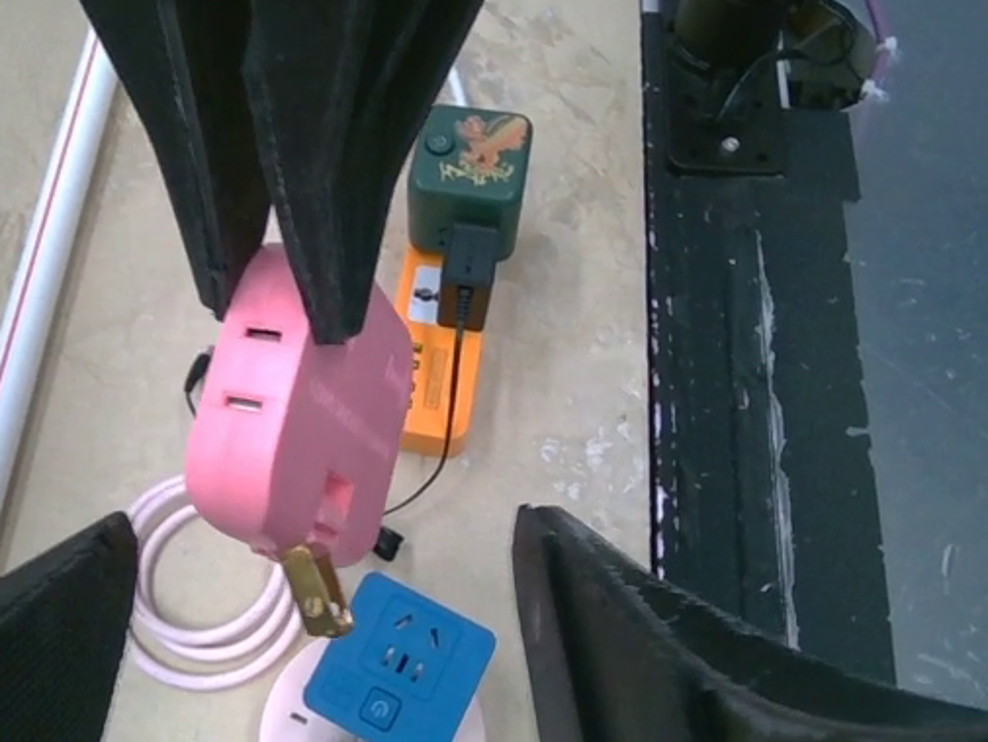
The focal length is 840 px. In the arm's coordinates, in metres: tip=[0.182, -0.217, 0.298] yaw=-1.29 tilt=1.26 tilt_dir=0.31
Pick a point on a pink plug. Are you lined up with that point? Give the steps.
Pink plug: at (294, 408)
Where the gripper would land, going straight down: (347, 545)
Offset right in the picture ≈ -0.006 m
Offset up in the picture ≈ 0.015 m
Picture right, in the arm's axes = (cos(yaw), sin(yaw)) = (cos(-1.29), sin(-1.29)) = (0.277, -0.961)
Picture up, in the arm's axes = (-sin(yaw), cos(yaw)) = (0.961, 0.277)
Move = offset right · picture right + offset up · picture up = -0.006 · (0.277, -0.961) + 0.015 · (0.961, 0.277) = (0.013, 0.010) m
Target = tip + move = (0.182, -0.217) + (0.013, 0.010) = (0.195, -0.207) m
Length of the move = √(0.013² + 0.010²) = 0.016 m
Lined up (within 0.02 m)? 0.016 < 0.02, so yes
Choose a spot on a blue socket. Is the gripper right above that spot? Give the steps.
Blue socket: at (402, 672)
Where the gripper would land, going straight down: (347, 545)
Offset right in the picture ≈ 0.002 m
Offset up in the picture ≈ -0.007 m
Picture right, in the arm's axes = (cos(yaw), sin(yaw)) = (cos(-1.29), sin(-1.29)) = (0.277, -0.961)
Picture up, in the arm's axes = (-sin(yaw), cos(yaw)) = (0.961, 0.277)
Move = offset right · picture right + offset up · picture up = 0.002 · (0.277, -0.961) + (-0.007) · (0.961, 0.277) = (-0.006, -0.004) m
Target = tip + move = (0.182, -0.217) + (-0.006, -0.004) = (0.176, -0.221) m
Length of the move = √((-0.006)² + (-0.004)²) = 0.007 m
Lined up (within 0.02 m)? 0.007 < 0.02, so yes
